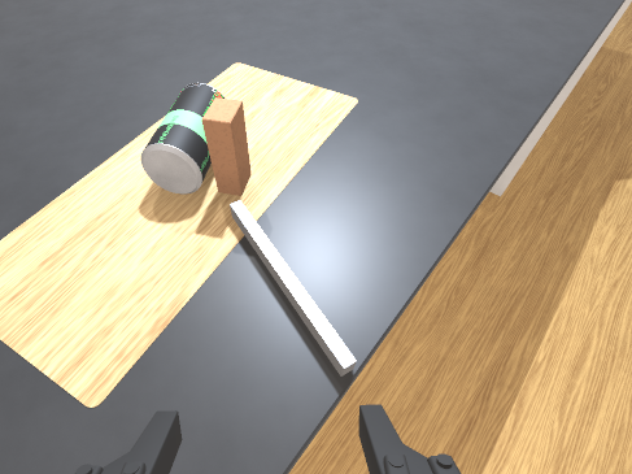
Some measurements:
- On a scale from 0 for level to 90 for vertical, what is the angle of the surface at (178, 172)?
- 90°
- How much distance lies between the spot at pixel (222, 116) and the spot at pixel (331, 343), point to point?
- 22.7 centimetres
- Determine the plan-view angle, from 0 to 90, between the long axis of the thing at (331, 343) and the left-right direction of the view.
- 57°
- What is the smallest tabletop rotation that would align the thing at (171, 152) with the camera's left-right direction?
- 82°
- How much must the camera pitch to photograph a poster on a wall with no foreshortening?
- 51°
